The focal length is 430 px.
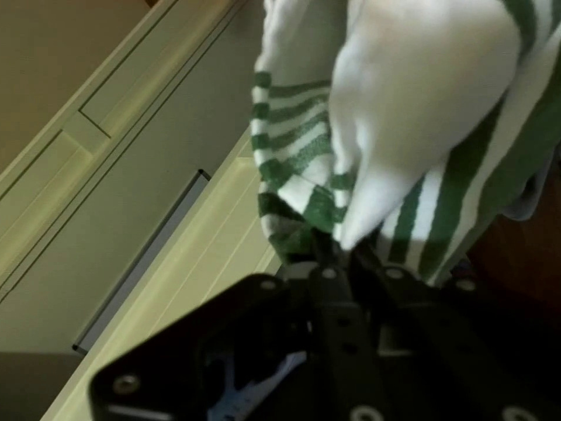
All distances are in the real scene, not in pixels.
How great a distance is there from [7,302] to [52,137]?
605 millimetres

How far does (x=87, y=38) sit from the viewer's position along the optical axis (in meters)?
2.360

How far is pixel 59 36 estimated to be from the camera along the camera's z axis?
7.398 feet

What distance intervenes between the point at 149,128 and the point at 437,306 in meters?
1.757

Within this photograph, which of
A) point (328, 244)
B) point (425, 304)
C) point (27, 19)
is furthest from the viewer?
point (27, 19)

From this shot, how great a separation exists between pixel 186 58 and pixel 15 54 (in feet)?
3.294

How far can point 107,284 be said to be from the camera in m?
1.687

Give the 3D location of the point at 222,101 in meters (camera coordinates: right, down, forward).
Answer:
(-0.266, -0.502, 1.961)

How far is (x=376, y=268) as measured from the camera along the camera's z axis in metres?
0.133

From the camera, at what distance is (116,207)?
5.477ft

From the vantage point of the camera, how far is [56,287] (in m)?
1.555

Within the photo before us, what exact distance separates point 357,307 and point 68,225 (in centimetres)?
166.3

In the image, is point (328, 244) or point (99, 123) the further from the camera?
point (99, 123)

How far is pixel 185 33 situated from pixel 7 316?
130.1cm

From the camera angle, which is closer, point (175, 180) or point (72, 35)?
point (175, 180)

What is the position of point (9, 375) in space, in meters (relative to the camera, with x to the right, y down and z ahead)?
(-0.921, 0.561, 1.404)

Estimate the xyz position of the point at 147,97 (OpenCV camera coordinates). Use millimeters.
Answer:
(-539, -458, 1710)

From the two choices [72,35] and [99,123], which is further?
[72,35]

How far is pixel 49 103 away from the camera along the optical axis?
2254 millimetres

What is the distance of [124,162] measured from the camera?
167.1cm

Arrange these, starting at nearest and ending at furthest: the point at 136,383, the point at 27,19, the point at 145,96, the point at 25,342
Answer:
the point at 136,383 < the point at 25,342 < the point at 145,96 < the point at 27,19

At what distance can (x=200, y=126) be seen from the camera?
1890 millimetres

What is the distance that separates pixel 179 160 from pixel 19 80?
3.461 ft
